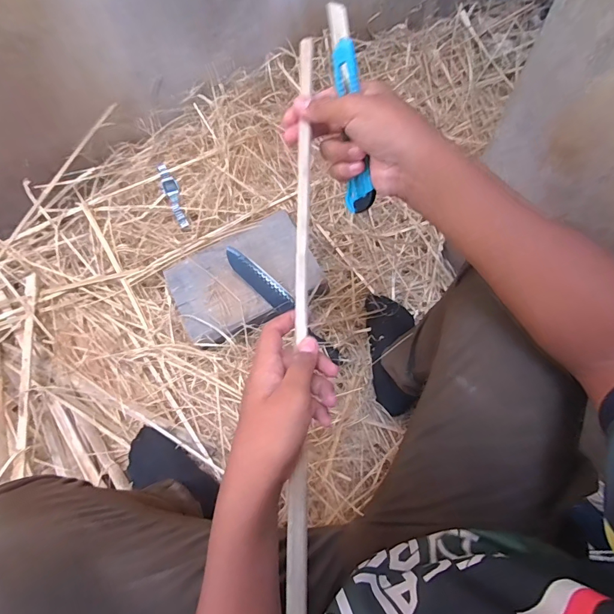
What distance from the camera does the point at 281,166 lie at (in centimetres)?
91.0

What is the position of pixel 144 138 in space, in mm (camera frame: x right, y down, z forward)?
(-369, -380, 945)

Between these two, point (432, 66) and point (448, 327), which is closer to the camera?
point (448, 327)

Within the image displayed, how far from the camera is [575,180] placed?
505 mm

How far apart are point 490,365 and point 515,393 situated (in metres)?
0.034

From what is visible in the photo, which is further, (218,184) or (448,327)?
(218,184)

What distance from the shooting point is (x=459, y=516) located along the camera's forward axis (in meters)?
0.373

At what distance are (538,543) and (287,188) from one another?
2.498ft

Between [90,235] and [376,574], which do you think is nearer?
[376,574]

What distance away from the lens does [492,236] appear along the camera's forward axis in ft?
1.065

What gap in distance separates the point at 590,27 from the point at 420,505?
0.501 m

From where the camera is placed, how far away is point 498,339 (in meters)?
0.378

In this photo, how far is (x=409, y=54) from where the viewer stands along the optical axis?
3.324 ft

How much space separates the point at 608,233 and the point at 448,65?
76.9 cm

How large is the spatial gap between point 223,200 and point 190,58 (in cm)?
30.3

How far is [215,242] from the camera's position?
79.9 centimetres

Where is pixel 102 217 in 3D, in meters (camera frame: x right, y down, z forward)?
(-0.426, -0.183, 0.856)

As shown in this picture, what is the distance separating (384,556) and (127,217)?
0.801m

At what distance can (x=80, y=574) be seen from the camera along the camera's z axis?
285 millimetres

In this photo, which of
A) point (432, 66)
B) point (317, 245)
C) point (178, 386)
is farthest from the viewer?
point (432, 66)

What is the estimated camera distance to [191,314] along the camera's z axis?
2.484 feet

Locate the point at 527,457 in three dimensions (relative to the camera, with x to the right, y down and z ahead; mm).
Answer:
(206, 141, 357)

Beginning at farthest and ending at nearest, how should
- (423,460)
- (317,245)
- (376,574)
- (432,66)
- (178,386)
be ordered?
(432,66), (317,245), (178,386), (423,460), (376,574)
